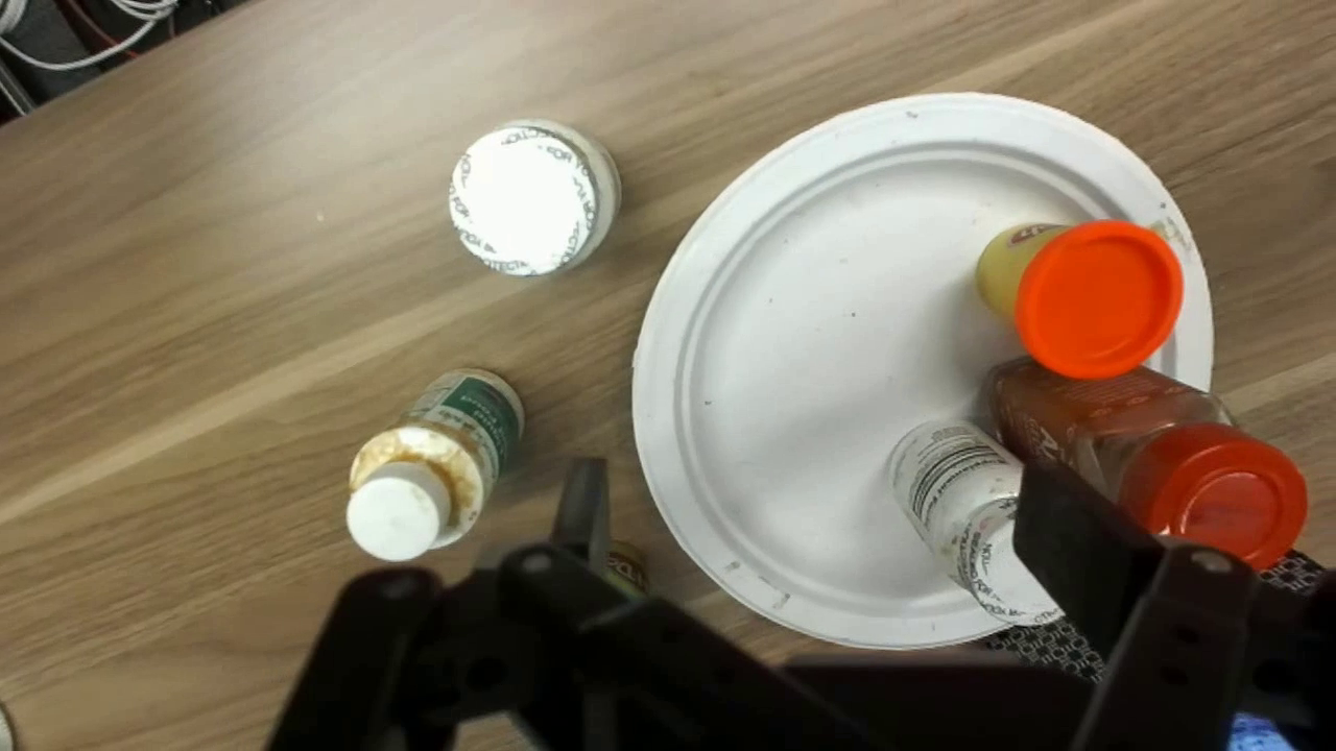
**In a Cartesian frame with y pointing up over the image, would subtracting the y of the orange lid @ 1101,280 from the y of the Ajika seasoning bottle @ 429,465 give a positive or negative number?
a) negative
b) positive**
a) negative

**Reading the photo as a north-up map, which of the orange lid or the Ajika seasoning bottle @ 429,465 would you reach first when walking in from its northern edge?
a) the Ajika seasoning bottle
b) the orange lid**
b) the orange lid

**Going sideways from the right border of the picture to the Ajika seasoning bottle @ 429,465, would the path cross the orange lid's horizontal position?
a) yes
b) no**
a) yes

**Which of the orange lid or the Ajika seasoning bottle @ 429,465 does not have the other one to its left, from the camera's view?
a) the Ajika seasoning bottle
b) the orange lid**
a) the Ajika seasoning bottle

